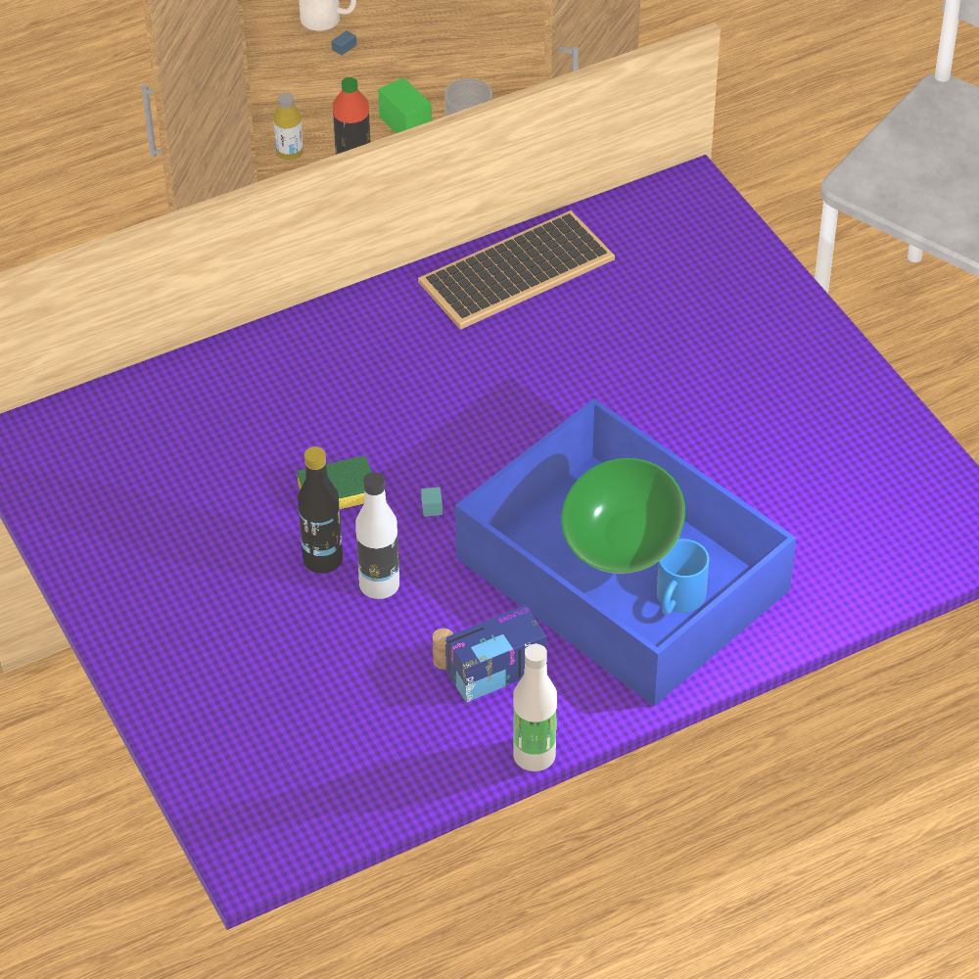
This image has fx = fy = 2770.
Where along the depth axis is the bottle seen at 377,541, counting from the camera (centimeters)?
400
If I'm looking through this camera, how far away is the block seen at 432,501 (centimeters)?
419
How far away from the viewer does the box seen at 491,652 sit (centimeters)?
393
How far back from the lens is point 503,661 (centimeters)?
394
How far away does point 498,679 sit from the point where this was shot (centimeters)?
397
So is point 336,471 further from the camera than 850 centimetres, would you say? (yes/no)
no
